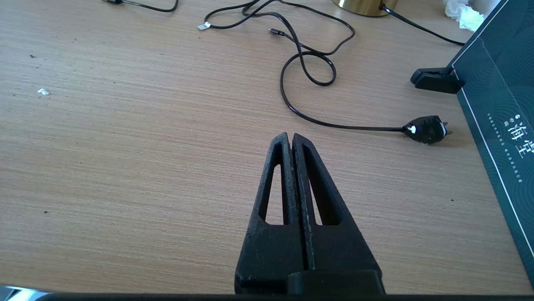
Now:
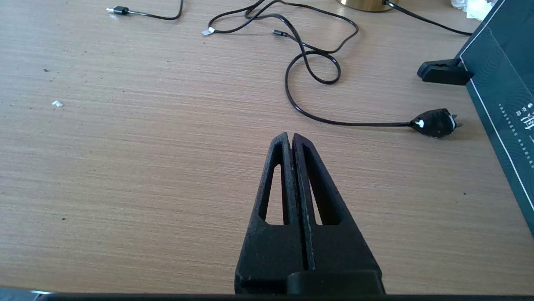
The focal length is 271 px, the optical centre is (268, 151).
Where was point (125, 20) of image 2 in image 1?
[118, 9]
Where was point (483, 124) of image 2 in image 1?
[472, 132]
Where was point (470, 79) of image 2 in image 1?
[461, 88]
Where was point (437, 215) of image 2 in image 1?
[425, 221]
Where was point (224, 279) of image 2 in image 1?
[212, 279]
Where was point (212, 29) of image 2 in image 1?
[208, 24]
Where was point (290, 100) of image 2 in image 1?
[284, 100]
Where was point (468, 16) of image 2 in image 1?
[461, 26]
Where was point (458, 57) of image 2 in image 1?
[450, 65]
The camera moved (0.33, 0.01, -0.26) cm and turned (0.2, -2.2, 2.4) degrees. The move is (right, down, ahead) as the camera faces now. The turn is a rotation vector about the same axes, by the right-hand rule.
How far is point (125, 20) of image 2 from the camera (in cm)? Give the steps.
Match in image 1: (118, 9)
Lens distortion: small
With the camera's turn undone = (118, 9) rotated by (-0.2, 2.2, -2.4) degrees = (126, 19)
Disparity in x = 126 − 125 = 1 px, too small to triangulate
Depth ≈ 40.3 cm
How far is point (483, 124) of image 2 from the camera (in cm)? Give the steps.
Match in image 1: (472, 132)
Lens distortion: small
With the camera's turn undone = (472, 132) rotated by (-0.2, 2.2, -2.4) degrees = (488, 123)
Disparity in x = 488 − 483 = 5 px, too small to triangulate
Depth ≈ 32.9 cm
